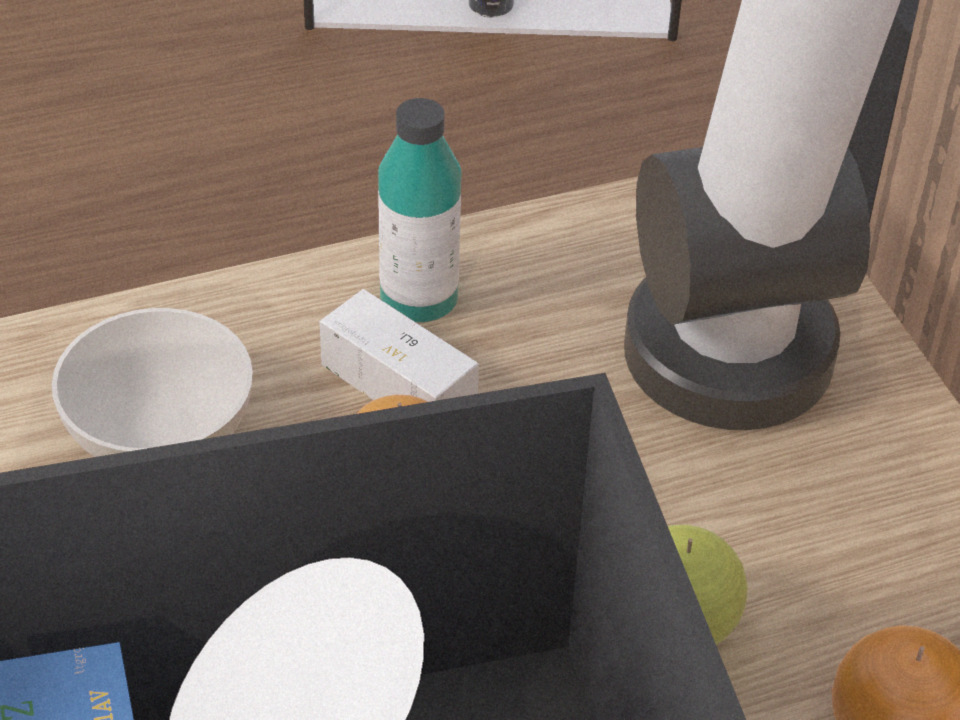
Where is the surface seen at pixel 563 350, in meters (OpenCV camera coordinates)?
(0.055, -0.006, 1.310)

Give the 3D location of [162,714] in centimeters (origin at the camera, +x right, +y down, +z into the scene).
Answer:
(-17.4, 19.4, 109.0)

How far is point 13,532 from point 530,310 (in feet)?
1.555

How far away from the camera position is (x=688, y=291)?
3.873 feet

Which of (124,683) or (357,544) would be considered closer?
(124,683)

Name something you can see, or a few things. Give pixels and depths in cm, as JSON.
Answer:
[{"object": "bottle", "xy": [419, 215], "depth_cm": 125.6}]

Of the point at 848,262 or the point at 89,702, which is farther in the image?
the point at 848,262

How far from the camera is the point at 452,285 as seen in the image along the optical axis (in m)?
1.317

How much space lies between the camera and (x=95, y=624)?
102.0 cm

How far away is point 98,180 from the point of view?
251.1cm

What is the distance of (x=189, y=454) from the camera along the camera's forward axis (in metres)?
0.947

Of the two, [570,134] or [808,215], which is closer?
[808,215]

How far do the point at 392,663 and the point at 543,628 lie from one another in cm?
23.1

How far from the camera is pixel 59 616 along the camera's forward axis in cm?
100.8

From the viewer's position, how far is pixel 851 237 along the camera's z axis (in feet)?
3.896

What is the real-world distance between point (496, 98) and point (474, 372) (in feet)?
4.752

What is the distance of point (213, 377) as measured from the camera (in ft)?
4.132
